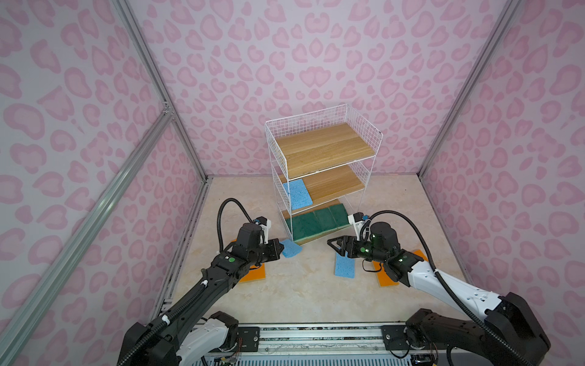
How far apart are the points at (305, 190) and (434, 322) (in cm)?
53.5
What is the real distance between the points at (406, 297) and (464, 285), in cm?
38.7
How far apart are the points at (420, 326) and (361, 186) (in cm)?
46.4
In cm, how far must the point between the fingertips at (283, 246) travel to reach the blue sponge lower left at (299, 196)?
19.2
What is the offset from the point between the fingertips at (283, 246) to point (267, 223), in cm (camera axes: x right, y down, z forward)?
-5.0, -9.1, -5.2
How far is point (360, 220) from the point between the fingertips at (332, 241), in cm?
13.4
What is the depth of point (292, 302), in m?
0.828
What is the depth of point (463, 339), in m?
0.517
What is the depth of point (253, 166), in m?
1.222
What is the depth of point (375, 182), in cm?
120.3
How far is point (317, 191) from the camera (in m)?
0.832
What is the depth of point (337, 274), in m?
0.878
